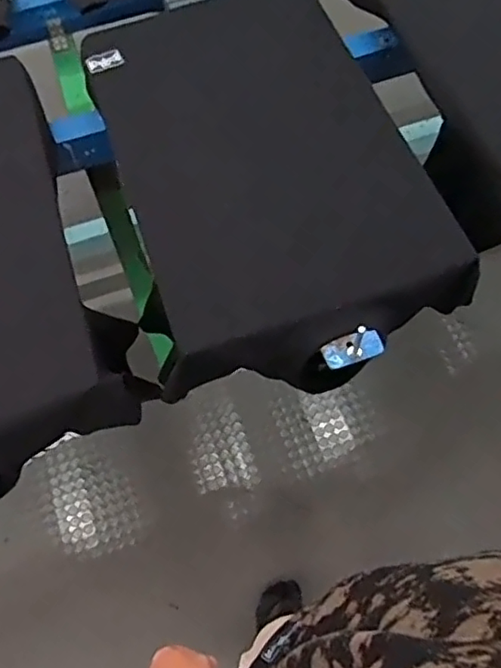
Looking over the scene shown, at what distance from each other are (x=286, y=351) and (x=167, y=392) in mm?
164

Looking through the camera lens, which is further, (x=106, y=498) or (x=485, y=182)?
(x=106, y=498)

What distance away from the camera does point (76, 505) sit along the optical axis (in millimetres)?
1472

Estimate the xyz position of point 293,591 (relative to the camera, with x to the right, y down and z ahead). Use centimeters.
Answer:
(9.2, 55.1, 129.7)

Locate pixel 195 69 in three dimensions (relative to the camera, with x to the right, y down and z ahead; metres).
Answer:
(-0.089, -0.425, 0.963)

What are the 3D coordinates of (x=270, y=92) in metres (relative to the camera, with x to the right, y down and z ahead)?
(0.031, -0.386, 0.957)

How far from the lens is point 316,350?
2.501 feet

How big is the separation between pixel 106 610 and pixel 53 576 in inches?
5.92

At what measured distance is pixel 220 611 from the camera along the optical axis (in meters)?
1.43

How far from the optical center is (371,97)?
919 millimetres

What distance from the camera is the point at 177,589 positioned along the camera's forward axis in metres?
1.42

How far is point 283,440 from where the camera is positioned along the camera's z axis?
148.9cm

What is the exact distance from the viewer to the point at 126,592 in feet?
4.70

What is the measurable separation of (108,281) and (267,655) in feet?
3.53

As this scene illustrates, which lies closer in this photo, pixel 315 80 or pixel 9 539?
pixel 315 80

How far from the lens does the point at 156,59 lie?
96.8cm

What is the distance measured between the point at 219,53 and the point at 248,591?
45.64 inches

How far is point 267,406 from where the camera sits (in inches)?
60.91

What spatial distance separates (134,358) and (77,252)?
0.978ft

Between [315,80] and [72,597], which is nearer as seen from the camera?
[315,80]

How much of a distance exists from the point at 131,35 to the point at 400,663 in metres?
0.96
